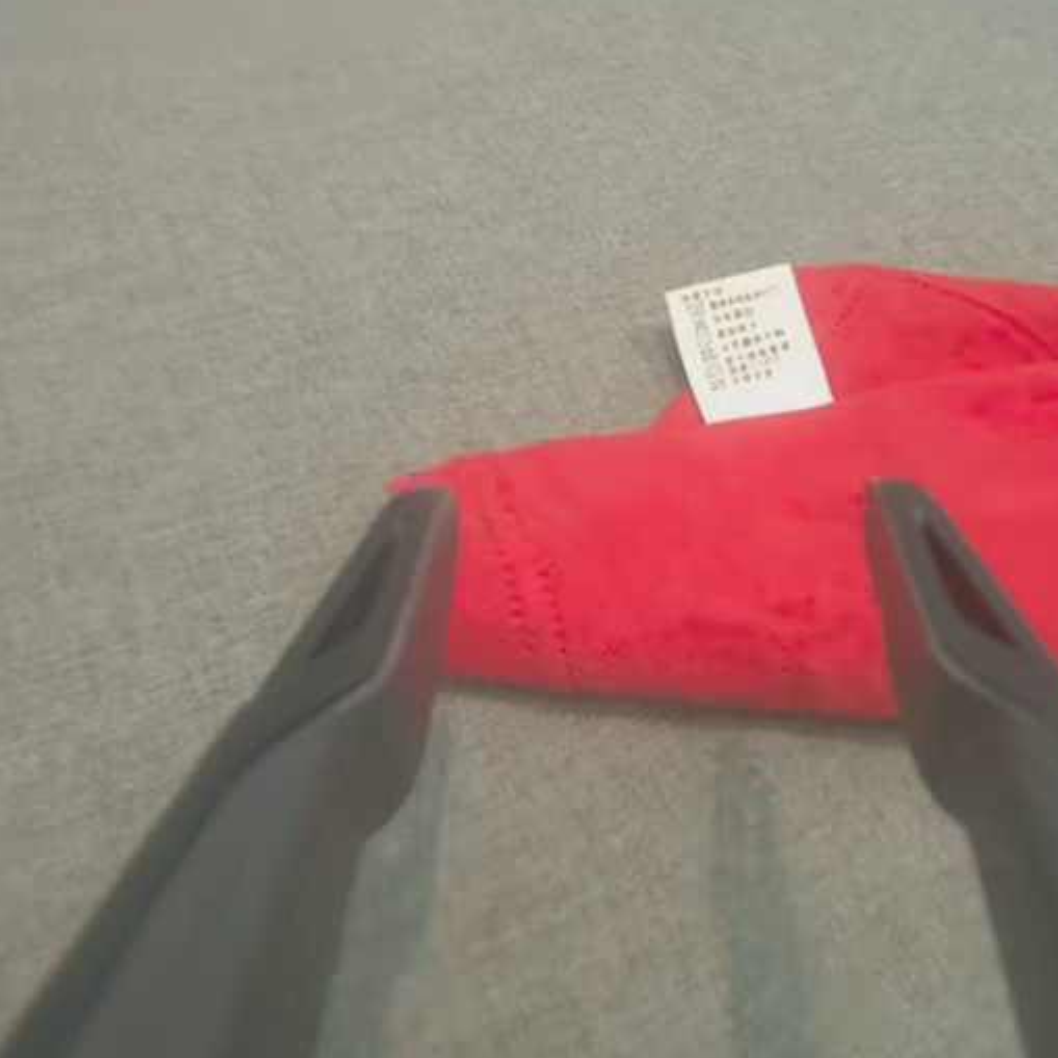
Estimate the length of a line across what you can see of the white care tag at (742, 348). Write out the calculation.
Real span ≈ 2.5 cm
Opposite edges: (684, 366), (809, 329)
Span in the image = √((809 − 684)² + (366 − 329)²) = 130 px
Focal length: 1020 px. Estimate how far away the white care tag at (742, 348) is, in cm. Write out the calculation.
Distance from the camera = focal length × real span / span in the image = 1020 × 2.5 / 130 = 19.6 cm
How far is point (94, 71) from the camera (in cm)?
22.4
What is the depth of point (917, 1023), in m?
0.141
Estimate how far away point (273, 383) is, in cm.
17.9
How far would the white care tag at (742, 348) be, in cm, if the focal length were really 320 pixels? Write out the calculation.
Distance from the camera = focal length × real span / span in the image = 320 × 2.5 / 130 = 6.2 cm
